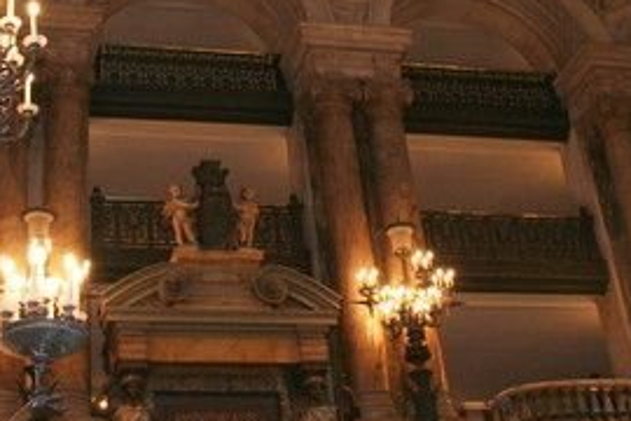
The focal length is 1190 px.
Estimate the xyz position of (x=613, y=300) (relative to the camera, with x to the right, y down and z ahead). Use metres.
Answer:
(3.89, 1.16, 16.36)

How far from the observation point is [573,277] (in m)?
16.3

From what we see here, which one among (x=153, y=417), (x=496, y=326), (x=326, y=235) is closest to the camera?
(x=153, y=417)

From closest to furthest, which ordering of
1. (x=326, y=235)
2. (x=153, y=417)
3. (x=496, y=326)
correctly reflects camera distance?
(x=153, y=417) → (x=326, y=235) → (x=496, y=326)

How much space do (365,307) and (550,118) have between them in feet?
16.4

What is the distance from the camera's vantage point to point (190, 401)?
13093 mm

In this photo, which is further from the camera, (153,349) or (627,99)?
(627,99)

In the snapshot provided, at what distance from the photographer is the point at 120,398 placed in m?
13.0

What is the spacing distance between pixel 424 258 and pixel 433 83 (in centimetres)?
458

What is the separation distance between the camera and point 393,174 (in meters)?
15.0

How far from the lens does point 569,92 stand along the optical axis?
17.2 meters

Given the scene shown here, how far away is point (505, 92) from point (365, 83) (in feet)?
9.13

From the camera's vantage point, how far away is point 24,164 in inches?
552

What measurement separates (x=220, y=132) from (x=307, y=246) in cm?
222

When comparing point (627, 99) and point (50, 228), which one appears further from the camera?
point (627, 99)

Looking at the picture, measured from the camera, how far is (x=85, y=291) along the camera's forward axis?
13.4 metres

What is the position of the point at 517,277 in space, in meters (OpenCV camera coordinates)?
(2.60, 0.85, 16.01)

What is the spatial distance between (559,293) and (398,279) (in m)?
3.51

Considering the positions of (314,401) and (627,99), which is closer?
(314,401)

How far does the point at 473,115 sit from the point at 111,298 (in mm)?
6513

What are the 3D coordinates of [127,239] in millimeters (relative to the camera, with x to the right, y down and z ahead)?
(-2331, 367, 14743)

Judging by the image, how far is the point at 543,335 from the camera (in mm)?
18209

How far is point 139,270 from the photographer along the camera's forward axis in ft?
44.7
